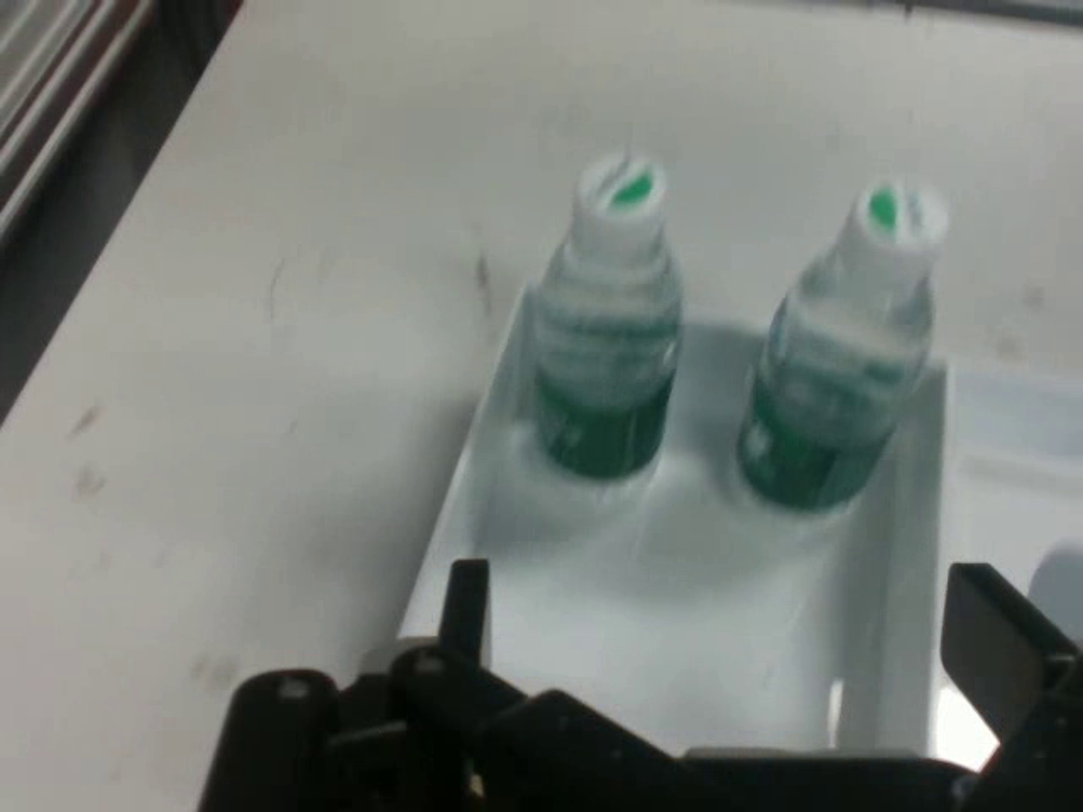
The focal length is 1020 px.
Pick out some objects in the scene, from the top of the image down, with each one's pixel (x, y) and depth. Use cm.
1. green labeled water bottle: [608, 308]; 37.6 cm
2. green labeled water bottle: [841, 361]; 37.9 cm
3. white plastic tray: [687, 611]; 45.7 cm

